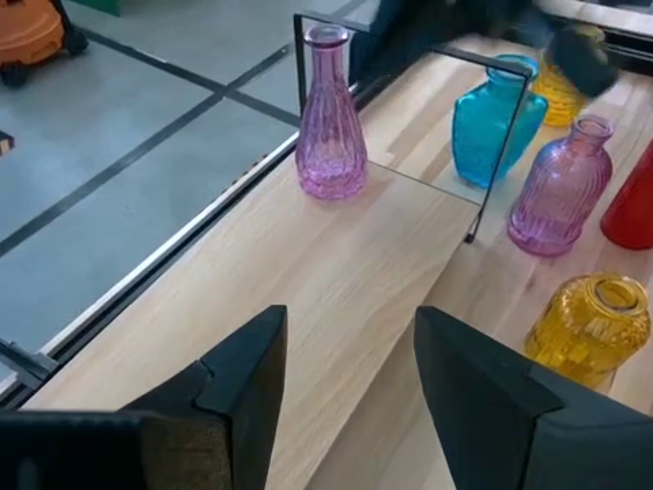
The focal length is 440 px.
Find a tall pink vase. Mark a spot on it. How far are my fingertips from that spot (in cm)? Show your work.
Where the fingertips would meet: pixel (357, 325), depth ≈ 11.0 cm
Tall pink vase: pixel (573, 169), depth ≈ 35.8 cm
Forward = object depth - fingertip depth = 35.8 - 11.0 = 24.8 cm
Right of the fingertips ≈ 20.0 cm
Down from the fingertips ≈ -8.4 cm
Total distance = √(forward² + right² + down²) = √(24.8² + 20.0² + (-8.4)²) = 32.9 cm
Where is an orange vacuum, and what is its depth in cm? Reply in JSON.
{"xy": [12, 31], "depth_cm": 222.0}
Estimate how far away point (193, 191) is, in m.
1.752
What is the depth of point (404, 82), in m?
0.621
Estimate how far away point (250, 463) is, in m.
0.070
